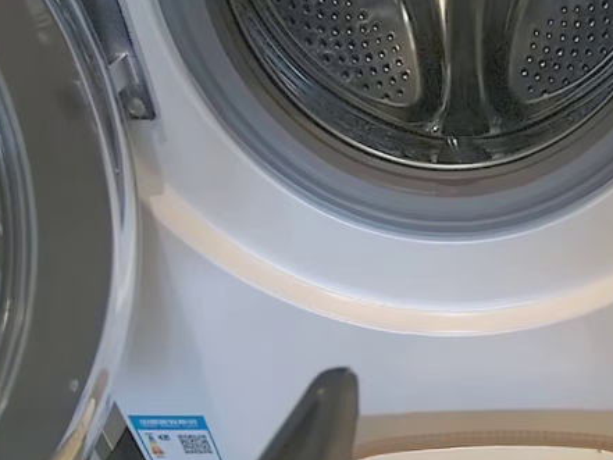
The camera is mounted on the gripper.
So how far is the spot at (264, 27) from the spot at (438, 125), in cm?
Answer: Around 12.6 cm.
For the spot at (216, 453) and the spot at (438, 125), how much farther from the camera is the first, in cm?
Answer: Around 16.5 cm.
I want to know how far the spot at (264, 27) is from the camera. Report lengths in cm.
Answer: Around 44.9 cm.
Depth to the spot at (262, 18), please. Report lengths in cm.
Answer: Around 44.7 cm.
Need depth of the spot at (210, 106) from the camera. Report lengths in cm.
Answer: Around 46.2 cm.
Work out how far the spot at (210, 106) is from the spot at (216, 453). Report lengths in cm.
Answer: Around 33.0 cm.
